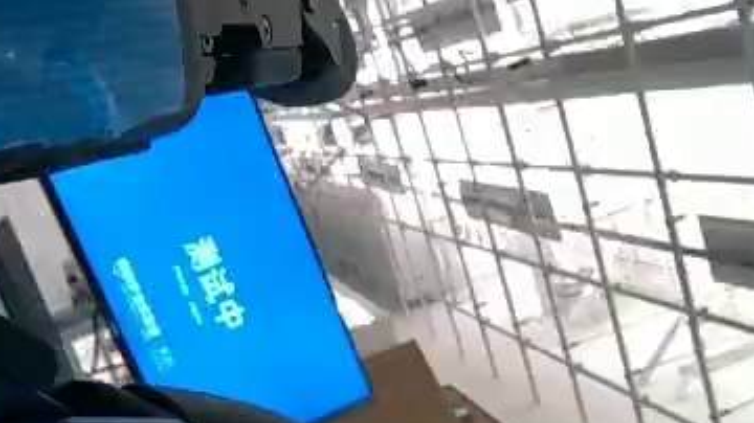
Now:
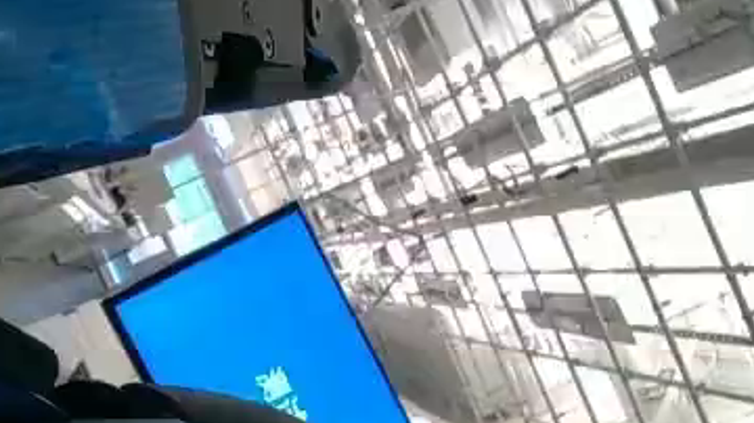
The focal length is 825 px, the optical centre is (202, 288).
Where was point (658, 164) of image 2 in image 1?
[608, 63]
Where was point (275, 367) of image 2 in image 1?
[205, 236]
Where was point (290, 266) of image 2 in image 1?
[229, 134]
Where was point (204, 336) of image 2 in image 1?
[135, 200]
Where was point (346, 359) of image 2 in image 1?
[279, 234]
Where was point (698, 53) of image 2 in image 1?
out of view
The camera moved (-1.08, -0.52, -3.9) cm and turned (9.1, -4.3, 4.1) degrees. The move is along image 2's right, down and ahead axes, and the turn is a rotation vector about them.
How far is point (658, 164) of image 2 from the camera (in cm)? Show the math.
Same point in image 1: (608, 63)
Lens distortion: small
Corrected for the turn = (608, 63) rotated by (-9.1, 4.3, -4.1) degrees = (660, 162)
Shift in x = 660 - 658 = 2 px, too small to triangulate
Estimated depth ≈ 348.7 cm
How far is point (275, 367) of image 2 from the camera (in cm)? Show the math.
Same point in image 1: (205, 236)
Lens distortion: small
Corrected for the turn = (205, 236) rotated by (-9.1, 4.3, -4.1) degrees = (268, 365)
Shift in x = 268 - 275 = -7 px, too small to triangulate
Estimated depth ≈ 127.7 cm
